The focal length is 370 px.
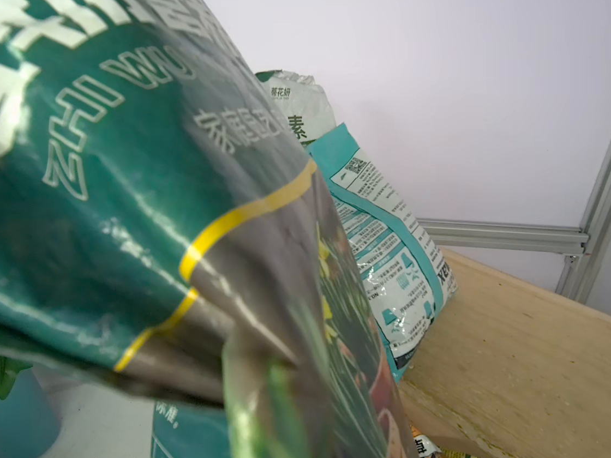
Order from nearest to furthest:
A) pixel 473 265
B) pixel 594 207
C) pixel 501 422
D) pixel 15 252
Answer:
pixel 15 252
pixel 501 422
pixel 473 265
pixel 594 207

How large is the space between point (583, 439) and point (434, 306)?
0.393 feet

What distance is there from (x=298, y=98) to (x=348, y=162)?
7.7 cm

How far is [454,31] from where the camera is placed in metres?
0.491

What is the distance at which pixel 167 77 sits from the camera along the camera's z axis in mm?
77

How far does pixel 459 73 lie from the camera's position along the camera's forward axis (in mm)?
513

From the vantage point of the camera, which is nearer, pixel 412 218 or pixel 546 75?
pixel 412 218

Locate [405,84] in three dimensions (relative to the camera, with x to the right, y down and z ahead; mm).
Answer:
(140, -192, 525)

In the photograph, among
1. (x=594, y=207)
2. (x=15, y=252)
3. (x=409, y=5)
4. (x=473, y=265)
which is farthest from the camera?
(x=594, y=207)

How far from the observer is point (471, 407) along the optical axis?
0.908 ft

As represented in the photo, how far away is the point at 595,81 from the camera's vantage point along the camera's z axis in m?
0.506

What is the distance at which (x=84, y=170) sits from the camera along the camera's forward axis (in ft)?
0.204

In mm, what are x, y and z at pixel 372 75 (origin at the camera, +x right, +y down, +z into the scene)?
(93, -203, 522)

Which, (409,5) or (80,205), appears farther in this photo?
(409,5)

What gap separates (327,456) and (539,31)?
1.911 feet

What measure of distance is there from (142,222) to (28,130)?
0.081 feet

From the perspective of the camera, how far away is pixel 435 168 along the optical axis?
0.577m

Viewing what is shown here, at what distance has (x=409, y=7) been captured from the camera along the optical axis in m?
0.481

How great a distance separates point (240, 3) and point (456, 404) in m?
0.501

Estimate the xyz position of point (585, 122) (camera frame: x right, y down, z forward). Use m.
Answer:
(0.386, -0.138, 0.530)

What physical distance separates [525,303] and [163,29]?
0.401m

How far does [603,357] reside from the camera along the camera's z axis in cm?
32.1
